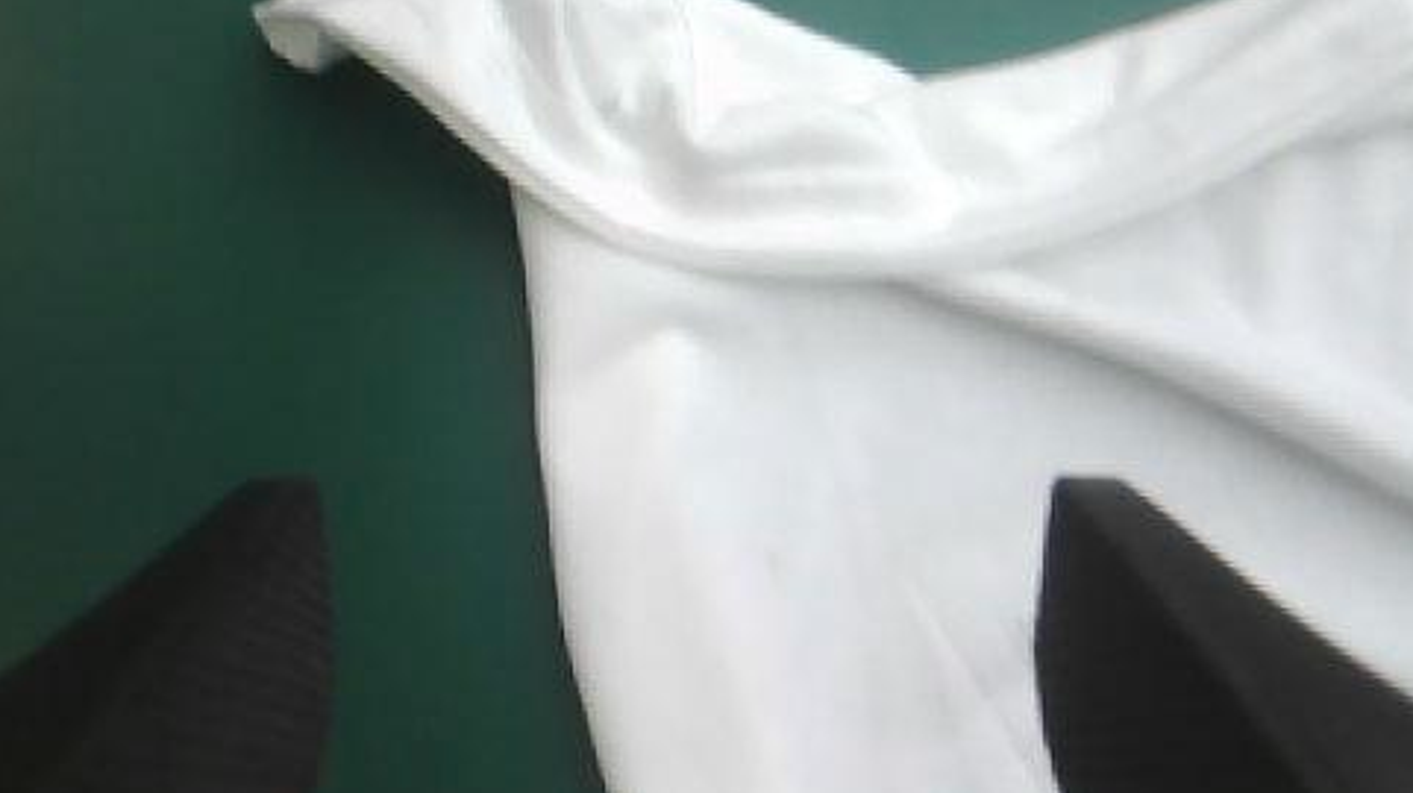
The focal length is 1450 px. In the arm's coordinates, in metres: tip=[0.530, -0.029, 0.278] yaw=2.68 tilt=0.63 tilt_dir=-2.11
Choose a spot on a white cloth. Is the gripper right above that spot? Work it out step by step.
White cloth: at (1270, 254)
Where the gripper would land: (643, 592)
Error right in the image ~ 0.143 m
Error up in the image ~ 0.071 m
Image right, in the arm's axes = (cos(yaw), sin(yaw)) = (cos(2.68), sin(2.68)) = (-0.895, 0.445)
Image up, in the arm's axes = (-sin(yaw), cos(yaw)) = (-0.445, -0.895)
Move = error right * image right + error up * image up = 0.143 * (-0.895, 0.445) + 0.071 * (-0.445, -0.895) = (-0.160, 0.000) m
Target = tip + move = (0.530, -0.029) + (-0.160, 0.000) = (0.370, -0.029) m
Length of the move = sqrt((-0.160)**2 + 0.000**2) = 0.160 m
Lined up (within 0.02 m)? 0.160 >= 0.02, so no
